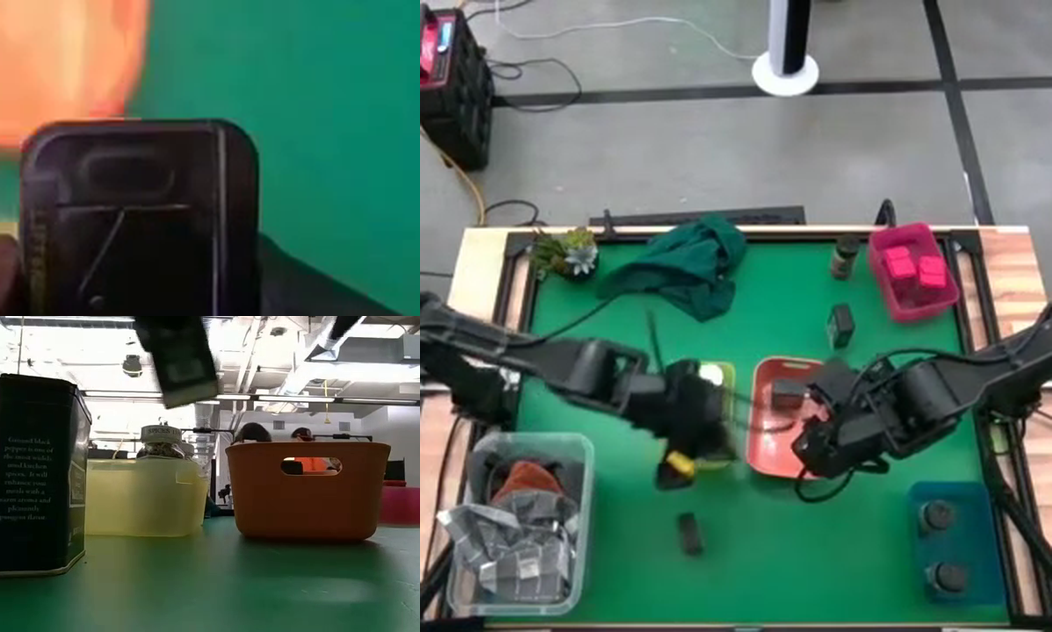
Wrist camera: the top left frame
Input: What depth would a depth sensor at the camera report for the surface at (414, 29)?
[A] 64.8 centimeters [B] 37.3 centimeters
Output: B
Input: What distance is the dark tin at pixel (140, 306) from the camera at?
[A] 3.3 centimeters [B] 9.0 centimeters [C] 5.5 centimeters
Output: B
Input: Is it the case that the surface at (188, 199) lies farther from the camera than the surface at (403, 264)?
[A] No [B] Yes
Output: A
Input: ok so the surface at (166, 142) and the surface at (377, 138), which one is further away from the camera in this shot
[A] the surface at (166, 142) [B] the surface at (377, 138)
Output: B
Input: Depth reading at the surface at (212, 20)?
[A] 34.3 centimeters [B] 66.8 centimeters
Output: A
